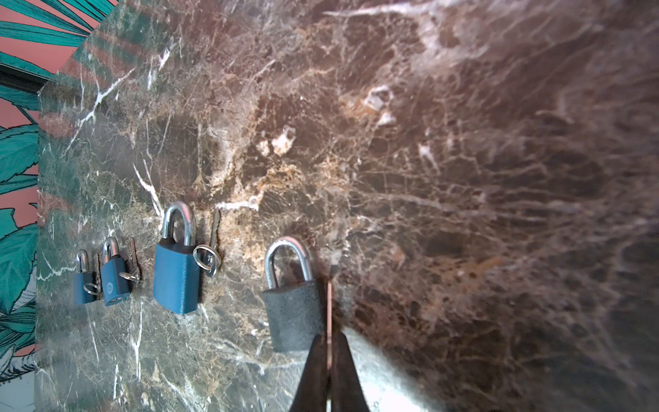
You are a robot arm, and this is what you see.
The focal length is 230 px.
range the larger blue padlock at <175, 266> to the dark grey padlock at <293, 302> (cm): 10.2
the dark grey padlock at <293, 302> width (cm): 3.0
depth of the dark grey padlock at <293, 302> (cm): 10.4
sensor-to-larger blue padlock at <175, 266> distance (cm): 15.6
